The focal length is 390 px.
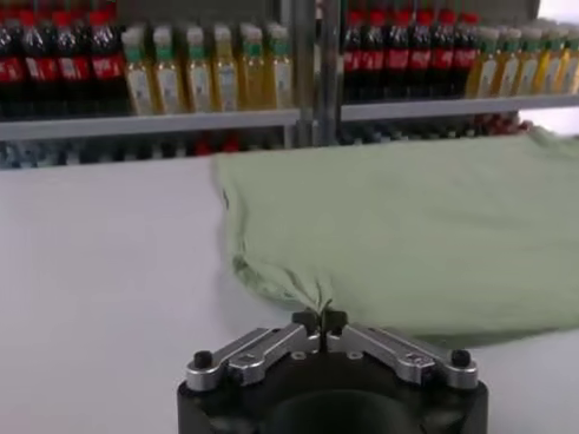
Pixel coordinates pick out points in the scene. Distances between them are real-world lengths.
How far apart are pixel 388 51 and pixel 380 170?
2.341ft

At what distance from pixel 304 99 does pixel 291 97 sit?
47 millimetres

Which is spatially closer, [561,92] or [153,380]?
[153,380]

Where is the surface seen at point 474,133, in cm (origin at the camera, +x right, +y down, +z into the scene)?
(65.3, -29.2, 136.2)

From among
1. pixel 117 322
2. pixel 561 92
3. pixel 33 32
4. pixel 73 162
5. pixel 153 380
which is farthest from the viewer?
pixel 561 92

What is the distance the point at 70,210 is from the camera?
40.6 cm

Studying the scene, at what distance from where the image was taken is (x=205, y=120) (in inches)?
40.07

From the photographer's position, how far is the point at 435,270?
32.3 cm

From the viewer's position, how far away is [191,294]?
29.6cm

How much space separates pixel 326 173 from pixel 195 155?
805mm

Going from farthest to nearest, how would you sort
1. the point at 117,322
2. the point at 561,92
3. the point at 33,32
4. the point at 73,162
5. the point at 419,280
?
the point at 561,92 → the point at 73,162 → the point at 33,32 → the point at 419,280 → the point at 117,322

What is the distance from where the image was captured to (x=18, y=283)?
30.4 centimetres

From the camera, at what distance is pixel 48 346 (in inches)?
9.87

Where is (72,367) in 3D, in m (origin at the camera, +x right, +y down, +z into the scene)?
(-0.133, 0.092, 0.236)

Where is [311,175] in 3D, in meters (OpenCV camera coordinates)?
(0.028, -0.052, 0.490)

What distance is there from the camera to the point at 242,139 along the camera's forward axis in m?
1.257

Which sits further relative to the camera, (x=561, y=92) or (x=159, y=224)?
(x=561, y=92)

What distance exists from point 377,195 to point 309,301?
0.201 meters

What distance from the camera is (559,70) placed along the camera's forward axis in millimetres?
1194

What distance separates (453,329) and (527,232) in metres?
0.172

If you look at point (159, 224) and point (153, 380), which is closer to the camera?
point (153, 380)

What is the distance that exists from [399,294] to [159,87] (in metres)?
0.890

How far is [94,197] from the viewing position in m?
0.430
